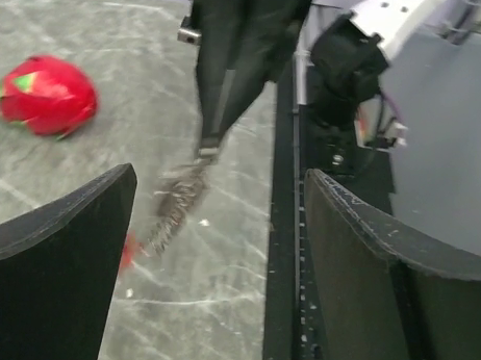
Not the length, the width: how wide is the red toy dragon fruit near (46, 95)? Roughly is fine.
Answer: 11 cm
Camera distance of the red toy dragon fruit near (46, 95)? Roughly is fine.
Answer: 44 cm
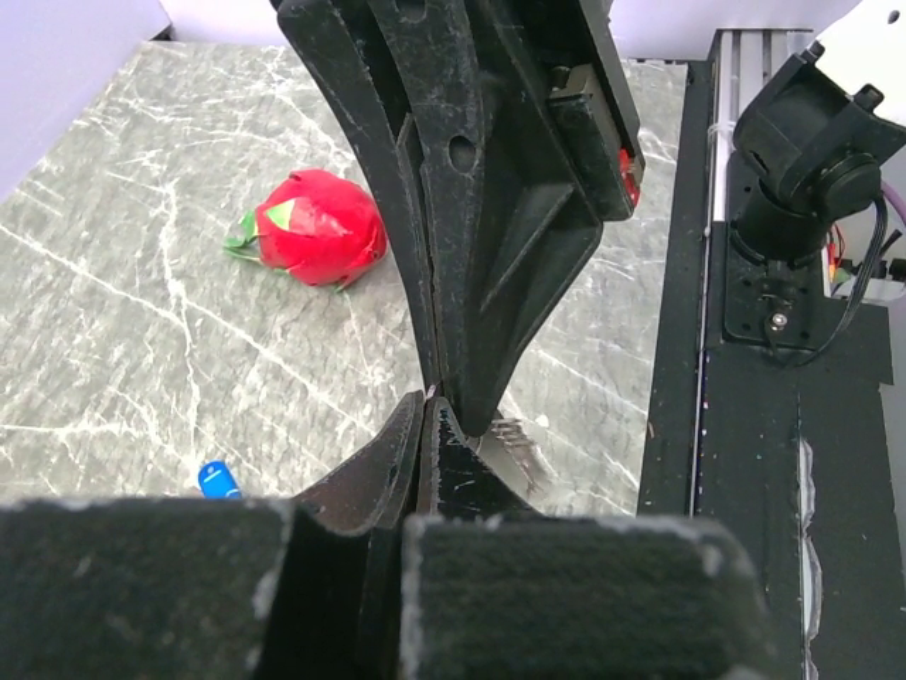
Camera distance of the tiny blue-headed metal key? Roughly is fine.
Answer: 41 cm
